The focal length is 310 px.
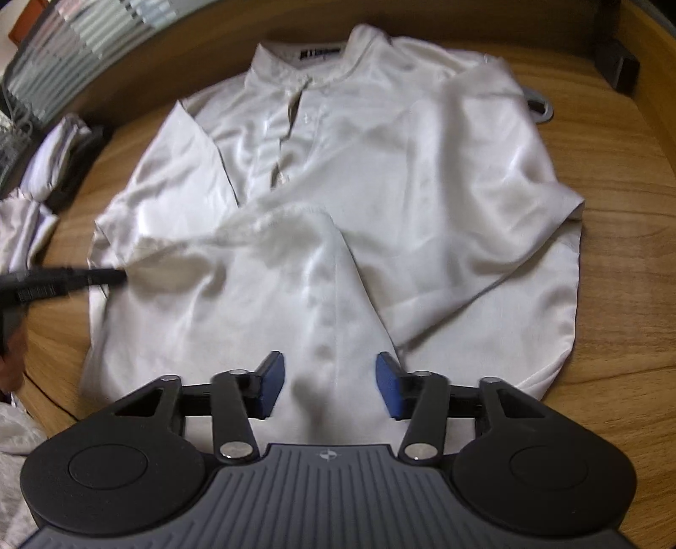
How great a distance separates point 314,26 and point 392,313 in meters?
0.404

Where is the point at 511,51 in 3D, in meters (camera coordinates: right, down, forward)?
(0.229, -0.290, 0.262)

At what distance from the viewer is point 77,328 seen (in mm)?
314

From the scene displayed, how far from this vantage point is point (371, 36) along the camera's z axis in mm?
284

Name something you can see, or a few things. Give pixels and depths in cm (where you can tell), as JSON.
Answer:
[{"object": "table", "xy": [613, 296]}, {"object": "shirt", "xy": [359, 211], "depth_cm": 23.0}]

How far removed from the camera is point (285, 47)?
1.167 feet

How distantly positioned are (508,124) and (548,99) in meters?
0.096

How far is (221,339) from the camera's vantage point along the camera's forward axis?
218 millimetres

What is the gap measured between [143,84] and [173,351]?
1.711 ft

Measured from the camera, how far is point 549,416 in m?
0.060

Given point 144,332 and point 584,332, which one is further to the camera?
point 144,332

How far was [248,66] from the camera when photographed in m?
0.394

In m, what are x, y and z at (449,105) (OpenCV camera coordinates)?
(0.109, -0.159, 0.234)

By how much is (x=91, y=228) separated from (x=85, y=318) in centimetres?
16.5

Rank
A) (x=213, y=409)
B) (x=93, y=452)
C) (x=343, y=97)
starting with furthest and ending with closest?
1. (x=343, y=97)
2. (x=213, y=409)
3. (x=93, y=452)

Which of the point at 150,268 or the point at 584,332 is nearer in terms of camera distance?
the point at 584,332

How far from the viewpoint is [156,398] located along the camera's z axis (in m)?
0.077

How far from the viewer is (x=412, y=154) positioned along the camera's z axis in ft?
0.764
